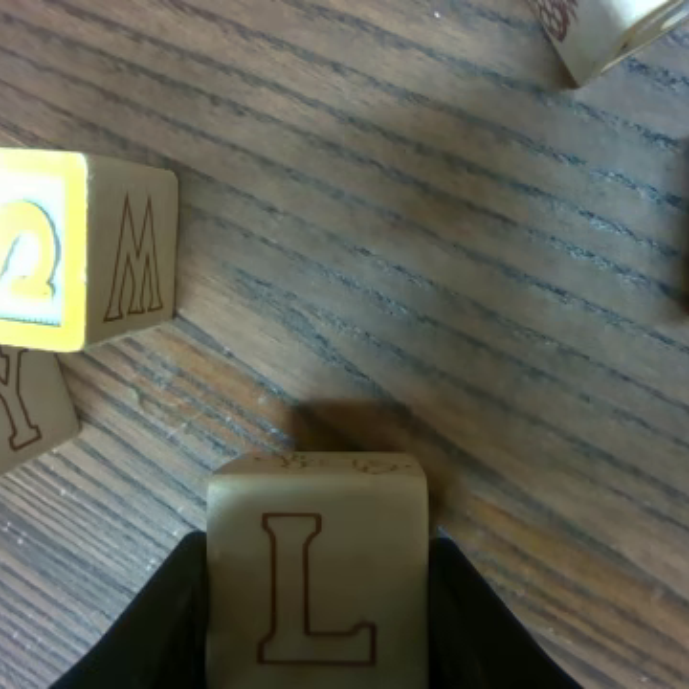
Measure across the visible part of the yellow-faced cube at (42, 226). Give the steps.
Physical size ~ 2.9 cm
Opposite edges: (34, 346), (48, 152)
Size in pixels = sqrt((48 - 34)**2 + (346 - 152)**2) = 195 px
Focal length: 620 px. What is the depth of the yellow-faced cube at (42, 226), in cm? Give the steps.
Depth = focal length * physical size / size in pixels = 620 * 2.9 / 195 = 9.2 cm
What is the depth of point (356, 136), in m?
0.11
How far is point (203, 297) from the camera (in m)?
0.12
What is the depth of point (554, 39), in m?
0.10
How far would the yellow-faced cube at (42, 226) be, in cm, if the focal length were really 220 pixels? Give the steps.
Depth = focal length * physical size / size in pixels = 220 * 2.9 / 195 = 3.3 cm
